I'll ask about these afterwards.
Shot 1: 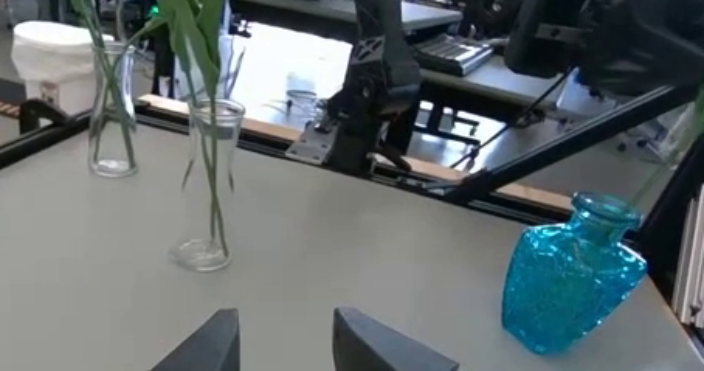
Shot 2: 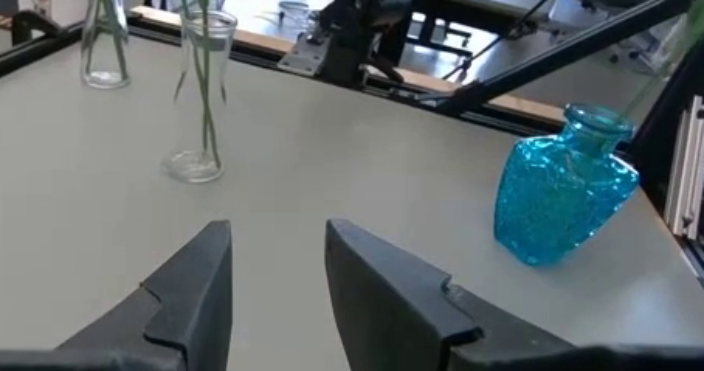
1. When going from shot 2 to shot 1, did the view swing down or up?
up
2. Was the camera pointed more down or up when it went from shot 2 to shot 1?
up
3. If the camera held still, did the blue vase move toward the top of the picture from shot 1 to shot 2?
yes
